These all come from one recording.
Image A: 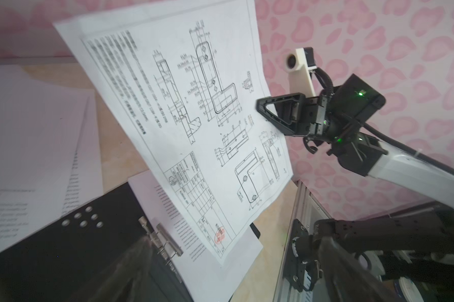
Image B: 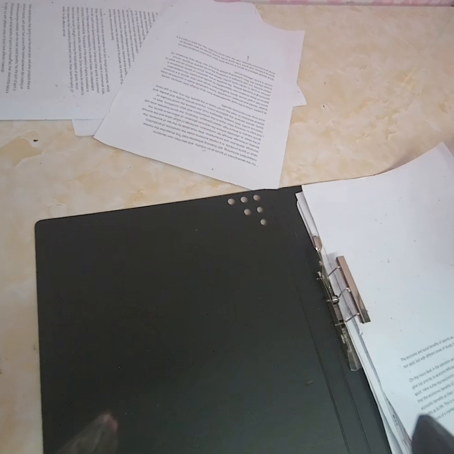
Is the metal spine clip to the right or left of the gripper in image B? right
